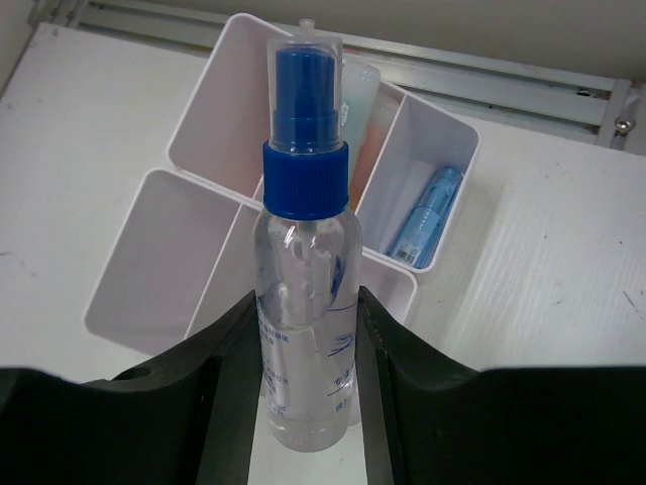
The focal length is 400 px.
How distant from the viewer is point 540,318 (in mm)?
269

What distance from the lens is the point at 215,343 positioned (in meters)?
0.093

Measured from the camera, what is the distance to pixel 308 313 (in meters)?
0.115

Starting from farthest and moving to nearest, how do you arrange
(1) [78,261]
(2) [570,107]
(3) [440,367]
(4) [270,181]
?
(1) [78,261]
(2) [570,107]
(4) [270,181]
(3) [440,367]

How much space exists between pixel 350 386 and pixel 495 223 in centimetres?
19.9

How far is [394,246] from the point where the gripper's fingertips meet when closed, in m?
0.155

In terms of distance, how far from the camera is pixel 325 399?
0.431ft

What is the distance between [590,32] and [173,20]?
16.03 inches

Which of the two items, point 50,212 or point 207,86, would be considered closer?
point 207,86

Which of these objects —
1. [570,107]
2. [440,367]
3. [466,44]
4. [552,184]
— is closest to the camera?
[440,367]

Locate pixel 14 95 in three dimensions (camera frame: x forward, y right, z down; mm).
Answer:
(462, -364, -175)

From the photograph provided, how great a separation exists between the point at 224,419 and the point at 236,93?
7.81 inches

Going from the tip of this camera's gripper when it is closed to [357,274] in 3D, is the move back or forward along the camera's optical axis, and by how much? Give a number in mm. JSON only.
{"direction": "back", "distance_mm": 28}

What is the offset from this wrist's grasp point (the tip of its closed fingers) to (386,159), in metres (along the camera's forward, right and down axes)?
(0.090, 0.042, -0.071)

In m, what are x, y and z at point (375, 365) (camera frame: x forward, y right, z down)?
(0.082, 0.010, 0.025)

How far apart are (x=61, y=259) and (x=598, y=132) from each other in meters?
0.488

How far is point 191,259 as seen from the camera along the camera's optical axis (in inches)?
9.55

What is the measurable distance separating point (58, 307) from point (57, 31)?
0.328 m

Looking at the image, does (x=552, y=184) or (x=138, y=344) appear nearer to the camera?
(x=138, y=344)

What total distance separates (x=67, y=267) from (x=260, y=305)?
0.356 m

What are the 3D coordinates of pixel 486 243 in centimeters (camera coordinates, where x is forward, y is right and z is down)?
(28.8, 11.7, -0.2)

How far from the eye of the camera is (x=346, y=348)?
12.8 cm

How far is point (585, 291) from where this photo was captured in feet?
0.869

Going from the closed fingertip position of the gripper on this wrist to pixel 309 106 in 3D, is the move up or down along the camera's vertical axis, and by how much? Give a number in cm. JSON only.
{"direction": "up", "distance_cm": 5.2}

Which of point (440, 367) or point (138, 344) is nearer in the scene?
point (440, 367)

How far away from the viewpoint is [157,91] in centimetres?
40.3

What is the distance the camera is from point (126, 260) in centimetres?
21.5
